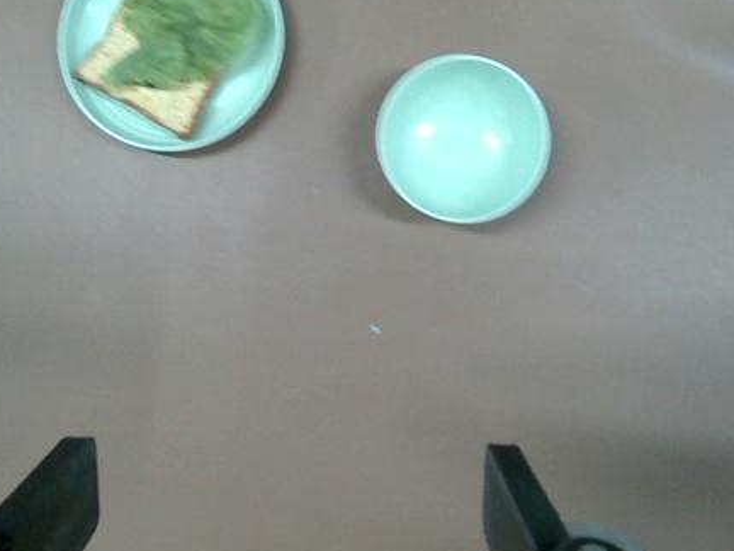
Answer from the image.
| the spot at column 260, row 521 camera range (cm) | 59.5 |
| the spot at column 141, row 451 / the spot at column 454, row 186 distance (cm) | 36.6 |
| straight-line distance the spot at column 473, row 206 to the spot at column 481, row 230 (cm) | 3.3 |
